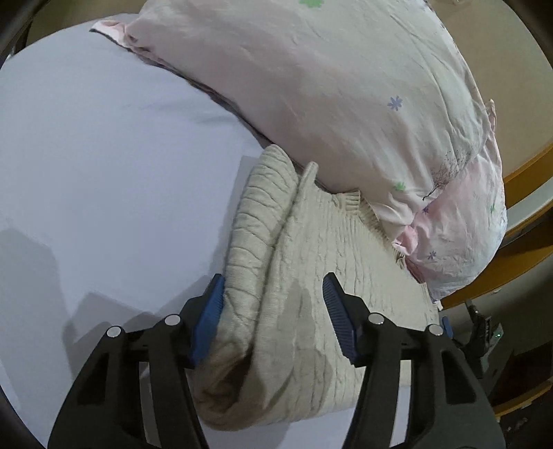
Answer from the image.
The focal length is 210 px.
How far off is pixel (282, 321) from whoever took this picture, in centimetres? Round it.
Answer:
Roughly 10 centimetres from the viewpoint.
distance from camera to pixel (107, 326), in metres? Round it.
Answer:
That's 0.06 metres.
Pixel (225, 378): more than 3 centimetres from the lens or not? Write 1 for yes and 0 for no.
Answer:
1
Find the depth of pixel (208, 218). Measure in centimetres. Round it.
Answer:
Close to 12 centimetres.
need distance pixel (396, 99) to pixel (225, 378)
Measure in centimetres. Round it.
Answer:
24 centimetres
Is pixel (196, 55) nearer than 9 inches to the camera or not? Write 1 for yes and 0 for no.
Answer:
1
